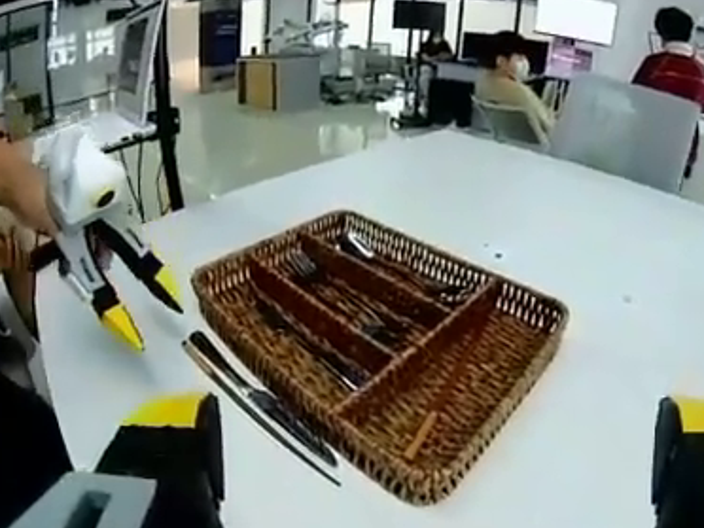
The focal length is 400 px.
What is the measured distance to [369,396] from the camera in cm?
31.9

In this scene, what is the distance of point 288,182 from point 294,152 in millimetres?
3028

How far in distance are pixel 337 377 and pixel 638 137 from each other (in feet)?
3.525

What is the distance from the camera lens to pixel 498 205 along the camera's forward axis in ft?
2.346

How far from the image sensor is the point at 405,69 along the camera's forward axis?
5.230 metres

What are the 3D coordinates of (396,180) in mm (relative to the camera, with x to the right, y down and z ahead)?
(91, -174, 818)

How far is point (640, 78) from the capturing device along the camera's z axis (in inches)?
60.69

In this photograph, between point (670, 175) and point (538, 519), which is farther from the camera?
point (670, 175)

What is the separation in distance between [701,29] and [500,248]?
535.4 cm

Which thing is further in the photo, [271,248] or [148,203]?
[148,203]

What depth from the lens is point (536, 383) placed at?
357 millimetres

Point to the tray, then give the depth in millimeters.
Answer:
(458, 434), 312 millimeters

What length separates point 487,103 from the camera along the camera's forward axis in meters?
1.935

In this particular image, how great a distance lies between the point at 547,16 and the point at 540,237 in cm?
282.6

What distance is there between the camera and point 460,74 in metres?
4.221

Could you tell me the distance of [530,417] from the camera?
1.064ft

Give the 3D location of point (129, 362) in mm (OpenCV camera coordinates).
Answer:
(-254, 113, 391)

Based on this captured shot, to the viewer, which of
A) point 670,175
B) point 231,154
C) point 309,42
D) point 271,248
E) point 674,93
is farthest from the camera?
point 309,42
